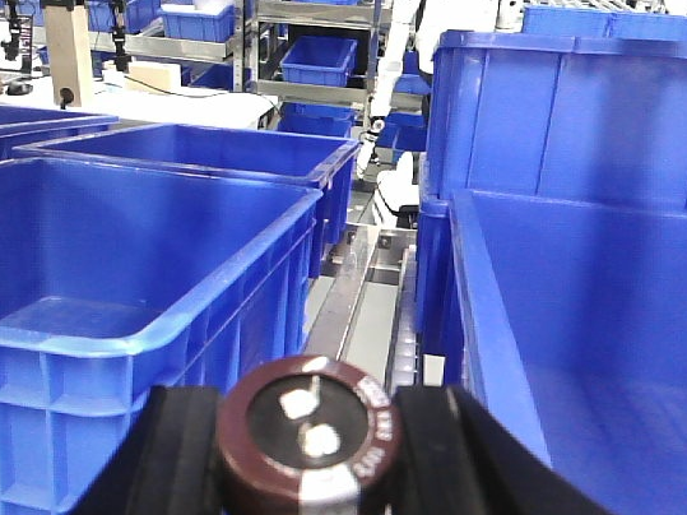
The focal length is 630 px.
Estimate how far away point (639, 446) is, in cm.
52.5
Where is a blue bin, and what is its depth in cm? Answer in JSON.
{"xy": [66, 286], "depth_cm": 70.0}
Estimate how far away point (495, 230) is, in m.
0.621
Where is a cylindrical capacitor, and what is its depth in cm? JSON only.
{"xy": [307, 426], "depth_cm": 9.5}
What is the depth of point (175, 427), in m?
0.095
